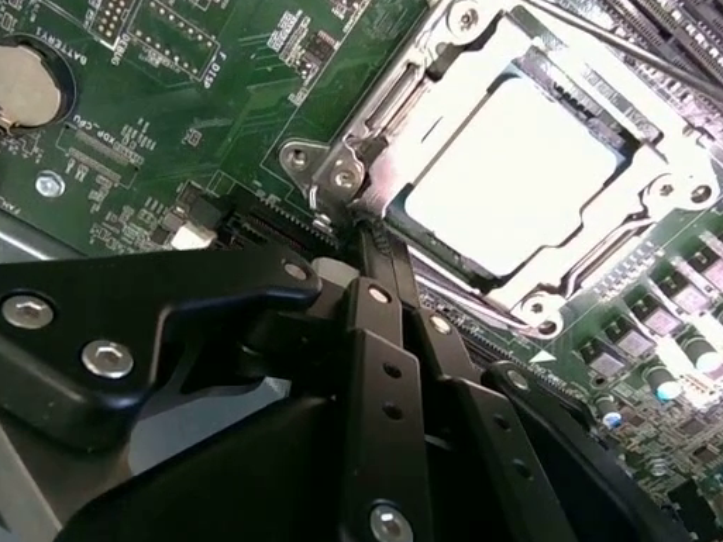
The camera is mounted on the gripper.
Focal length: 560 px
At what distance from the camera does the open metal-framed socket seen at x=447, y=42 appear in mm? 131 mm.
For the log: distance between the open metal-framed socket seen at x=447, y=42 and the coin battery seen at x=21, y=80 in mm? roughly 103 mm
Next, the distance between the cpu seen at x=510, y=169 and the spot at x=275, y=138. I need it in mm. About 61 mm.
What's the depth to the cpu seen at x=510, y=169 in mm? About 143 mm.
